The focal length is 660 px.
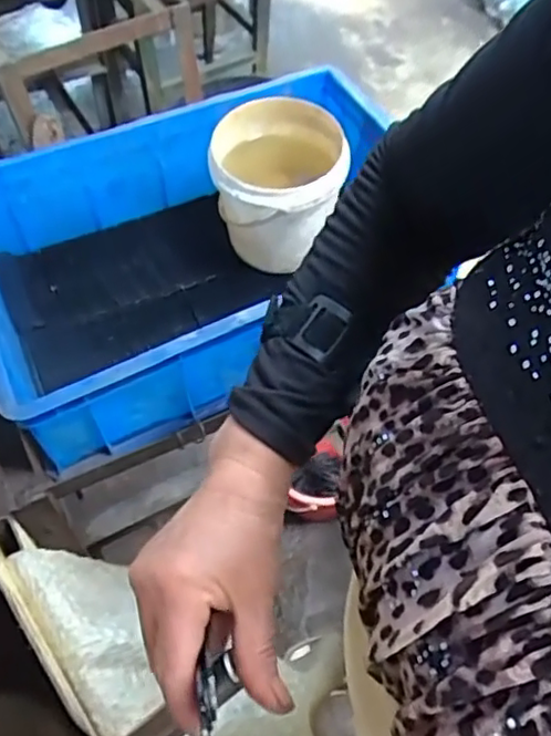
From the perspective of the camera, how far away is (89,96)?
2.025 metres

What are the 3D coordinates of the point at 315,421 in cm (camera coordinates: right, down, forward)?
(2.3, 3.0, 37.7)

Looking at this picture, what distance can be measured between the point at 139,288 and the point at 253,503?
1.864ft

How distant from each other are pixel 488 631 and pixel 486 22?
2.832 meters

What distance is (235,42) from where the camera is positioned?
259.4cm

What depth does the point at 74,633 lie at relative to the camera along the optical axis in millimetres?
503

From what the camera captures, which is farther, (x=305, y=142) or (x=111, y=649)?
(x=305, y=142)

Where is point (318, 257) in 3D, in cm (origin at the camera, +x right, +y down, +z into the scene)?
(2.6, -6.6, 39.6)

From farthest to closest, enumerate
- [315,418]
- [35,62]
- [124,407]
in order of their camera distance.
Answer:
1. [35,62]
2. [124,407]
3. [315,418]

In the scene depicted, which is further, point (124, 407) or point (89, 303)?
point (89, 303)

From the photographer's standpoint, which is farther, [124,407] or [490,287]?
[124,407]

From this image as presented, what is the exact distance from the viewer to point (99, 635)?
508mm

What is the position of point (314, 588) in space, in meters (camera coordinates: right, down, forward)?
(0.075, 0.421, 1.262)

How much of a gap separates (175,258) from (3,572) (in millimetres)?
490

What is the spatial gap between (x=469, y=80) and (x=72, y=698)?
1.585 feet

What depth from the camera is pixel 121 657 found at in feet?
1.668

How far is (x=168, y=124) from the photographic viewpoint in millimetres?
820

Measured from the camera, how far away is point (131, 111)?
8.065ft

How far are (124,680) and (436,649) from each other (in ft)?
1.156

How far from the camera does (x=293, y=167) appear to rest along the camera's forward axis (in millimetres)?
873

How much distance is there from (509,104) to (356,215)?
9.8 centimetres

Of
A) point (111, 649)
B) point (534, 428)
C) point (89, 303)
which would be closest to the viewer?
point (534, 428)

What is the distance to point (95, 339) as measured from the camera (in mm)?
806
